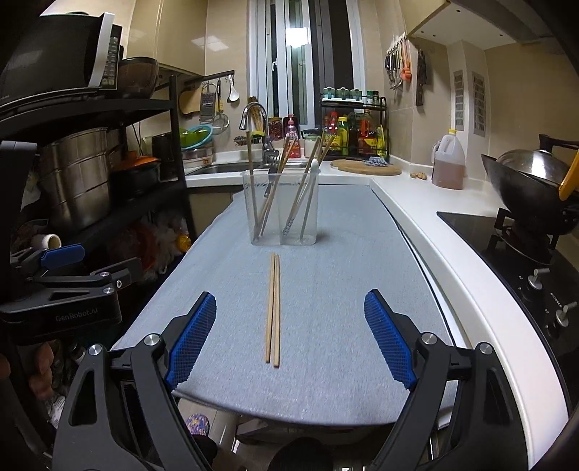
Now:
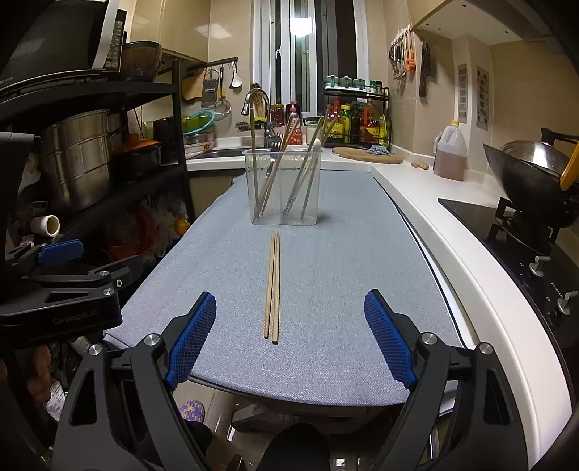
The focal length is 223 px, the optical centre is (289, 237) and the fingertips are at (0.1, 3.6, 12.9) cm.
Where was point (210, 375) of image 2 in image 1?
[214, 399]
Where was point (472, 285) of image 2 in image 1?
[470, 304]
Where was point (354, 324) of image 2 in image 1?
[353, 346]
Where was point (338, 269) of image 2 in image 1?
[338, 290]
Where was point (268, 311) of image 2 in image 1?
[269, 336]
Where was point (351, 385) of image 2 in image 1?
[349, 405]
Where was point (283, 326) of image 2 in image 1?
[284, 350]
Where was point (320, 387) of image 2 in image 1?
[320, 409]
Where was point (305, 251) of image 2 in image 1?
[305, 272]
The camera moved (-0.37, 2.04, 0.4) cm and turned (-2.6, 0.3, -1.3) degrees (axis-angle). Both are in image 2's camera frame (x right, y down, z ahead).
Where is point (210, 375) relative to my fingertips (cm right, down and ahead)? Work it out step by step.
In image 1: (214, 399)
Lens distortion: too large to triangulate
Estimated depth ≈ 18.3 cm
Right of the camera ≈ -8.0 cm
Down from the camera ≈ 14.0 cm
Offset = (right, down, depth) - fingertips = (-8.0, 14.0, 18.3) - (0.1, 3.6, 12.9) = (-8.1, 10.4, 5.4) cm
Would closing now pinch that exact spot? no
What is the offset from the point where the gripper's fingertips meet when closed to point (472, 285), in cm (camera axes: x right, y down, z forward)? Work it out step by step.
In image 1: (470, 304)
Lens distortion: too large to triangulate
Estimated depth ≈ 21.2 cm
Right of the camera ≈ 23.8 cm
Down from the camera ≈ 6.2 cm
Offset = (right, down, depth) - fingertips = (23.8, 6.2, 21.2) - (0.1, 3.6, 12.9) = (23.7, 2.6, 8.3) cm
Would closing now pinch that exact spot? no
